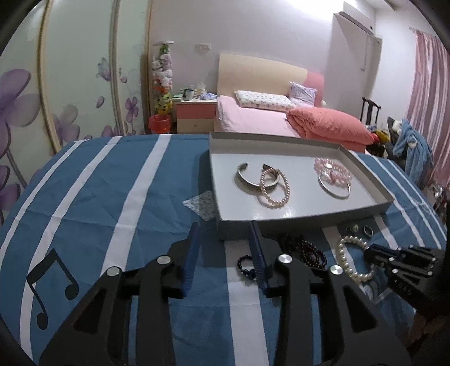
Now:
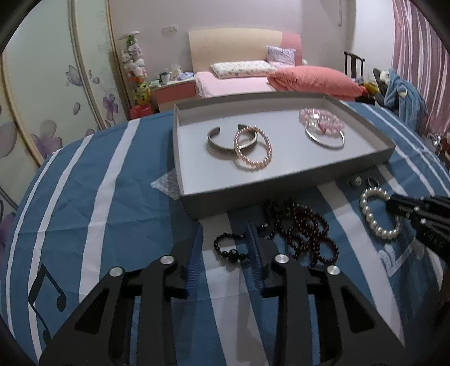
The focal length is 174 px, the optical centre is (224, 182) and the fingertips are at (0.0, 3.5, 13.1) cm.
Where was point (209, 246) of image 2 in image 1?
[232, 264]
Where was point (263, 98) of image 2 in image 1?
[285, 142]
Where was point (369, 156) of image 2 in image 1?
[367, 208]
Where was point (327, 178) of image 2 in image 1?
[331, 222]
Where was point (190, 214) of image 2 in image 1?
[219, 236]
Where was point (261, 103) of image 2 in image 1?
[283, 146]
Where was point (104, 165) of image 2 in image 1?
[134, 171]
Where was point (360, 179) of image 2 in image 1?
[358, 226]
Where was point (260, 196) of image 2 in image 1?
[278, 230]
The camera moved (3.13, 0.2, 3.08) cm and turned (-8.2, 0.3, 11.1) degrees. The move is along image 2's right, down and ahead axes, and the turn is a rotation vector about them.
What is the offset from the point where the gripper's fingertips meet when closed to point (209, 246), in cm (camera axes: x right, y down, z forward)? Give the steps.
In image 1: (232, 264)
Lens distortion: too large to triangulate
Depth by eye ≈ 12.8 cm
Right of the camera ≈ -1.1 cm
Down from the camera ≈ 5.0 cm
From the fingertips = (right, down, depth) - fingertips = (-1.1, 5.0, 12.8) - (0.0, 3.5, 13.1) = (-1.1, 1.5, -0.3) cm
Between the fingers? maybe
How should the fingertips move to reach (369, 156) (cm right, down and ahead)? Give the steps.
In image 1: (367, 208)
Lens distortion: too large to triangulate
Depth by eye ≈ 14.9 cm
Right of the camera ≈ 17.0 cm
Down from the camera ≈ -3.0 cm
From the fingertips = (right, down, depth) - fingertips = (17.0, -3.0, 14.9) - (0.0, 3.5, 13.1) = (17.0, -6.5, 1.8) cm
Between the fingers? no
